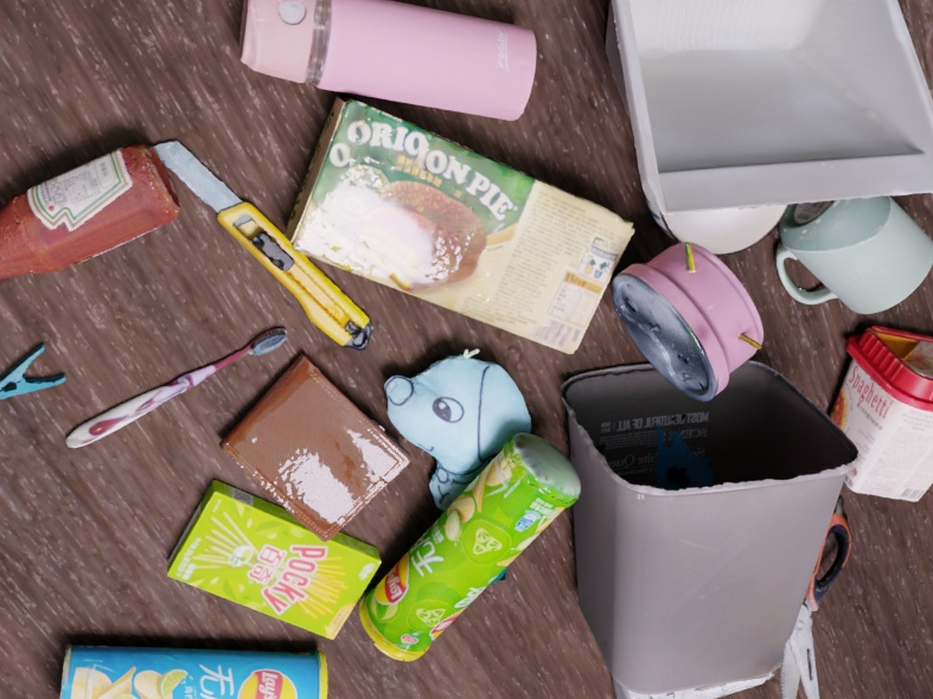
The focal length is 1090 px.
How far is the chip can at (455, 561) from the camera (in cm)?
88.5
